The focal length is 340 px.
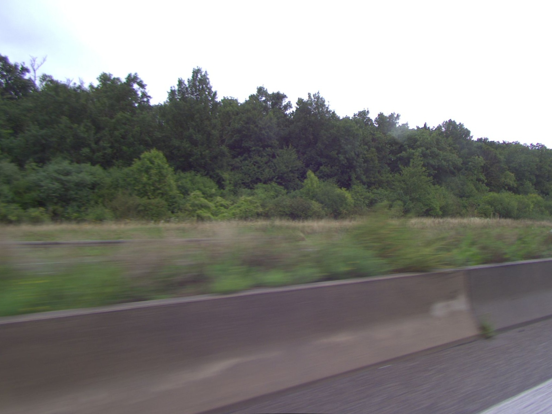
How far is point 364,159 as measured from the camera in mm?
52122

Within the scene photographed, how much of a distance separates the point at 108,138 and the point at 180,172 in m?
8.12

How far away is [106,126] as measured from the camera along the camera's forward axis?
36670 mm

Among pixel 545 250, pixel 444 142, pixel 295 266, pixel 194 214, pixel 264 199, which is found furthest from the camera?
pixel 444 142

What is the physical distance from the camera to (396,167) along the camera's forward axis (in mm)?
60383

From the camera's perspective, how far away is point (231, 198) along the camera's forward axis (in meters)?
35.1

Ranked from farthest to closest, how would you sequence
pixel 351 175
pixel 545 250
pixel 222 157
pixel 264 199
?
pixel 351 175 > pixel 222 157 > pixel 264 199 > pixel 545 250

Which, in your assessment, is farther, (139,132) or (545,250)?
(139,132)

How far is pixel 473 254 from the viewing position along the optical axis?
16.6 feet

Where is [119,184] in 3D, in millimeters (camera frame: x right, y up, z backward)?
(-13691, 1918, -30624)

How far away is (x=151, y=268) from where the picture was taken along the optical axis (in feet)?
9.05

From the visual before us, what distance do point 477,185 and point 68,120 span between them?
6683 centimetres

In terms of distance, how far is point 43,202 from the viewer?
96.1ft

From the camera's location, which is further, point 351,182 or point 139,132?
point 351,182

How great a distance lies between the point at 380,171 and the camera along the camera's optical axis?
54599mm

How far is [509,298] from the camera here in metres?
4.53

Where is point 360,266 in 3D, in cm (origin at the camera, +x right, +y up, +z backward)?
(94, -64, -374)

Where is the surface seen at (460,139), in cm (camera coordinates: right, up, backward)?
(3989, 1399, -7137)

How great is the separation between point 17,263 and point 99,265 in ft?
2.09

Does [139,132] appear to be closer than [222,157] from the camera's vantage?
Yes

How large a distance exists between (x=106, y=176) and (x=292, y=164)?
21.4 m

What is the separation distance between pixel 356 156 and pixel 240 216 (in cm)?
2514

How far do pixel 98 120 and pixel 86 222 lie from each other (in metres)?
15.4
